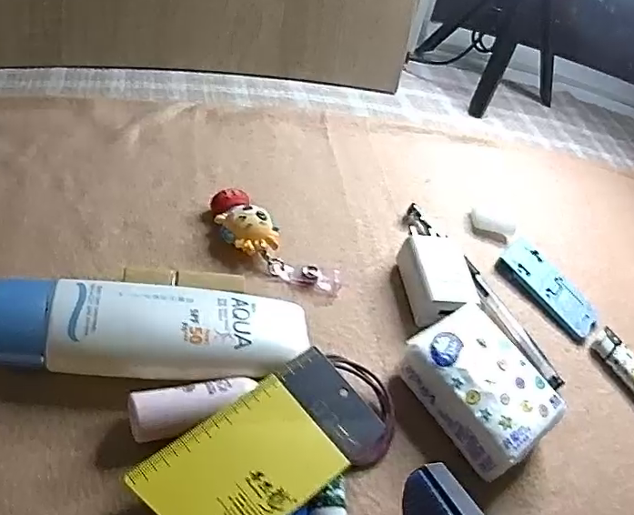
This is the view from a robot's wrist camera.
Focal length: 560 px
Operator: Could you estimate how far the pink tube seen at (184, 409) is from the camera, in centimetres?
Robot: Roughly 21.1cm.
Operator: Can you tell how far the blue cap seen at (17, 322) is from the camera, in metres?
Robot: Maybe 0.206m.
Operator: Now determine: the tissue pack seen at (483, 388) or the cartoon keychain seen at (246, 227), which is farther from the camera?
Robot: Looks like the cartoon keychain.
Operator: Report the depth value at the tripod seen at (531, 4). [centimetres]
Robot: The camera is 46.1cm from the tripod seen at (531, 4).
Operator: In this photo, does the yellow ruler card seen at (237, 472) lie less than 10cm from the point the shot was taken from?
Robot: no
